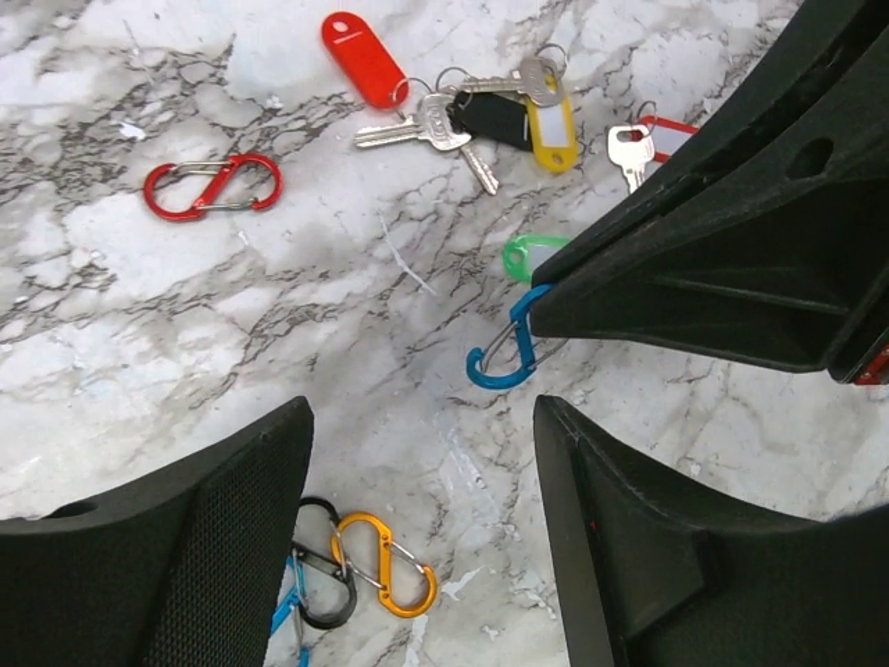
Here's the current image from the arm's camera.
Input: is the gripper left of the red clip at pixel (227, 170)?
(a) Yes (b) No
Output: b
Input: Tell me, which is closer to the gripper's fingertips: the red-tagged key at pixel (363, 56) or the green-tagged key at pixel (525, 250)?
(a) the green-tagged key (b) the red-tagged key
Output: a
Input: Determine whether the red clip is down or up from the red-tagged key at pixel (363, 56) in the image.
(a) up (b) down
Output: b
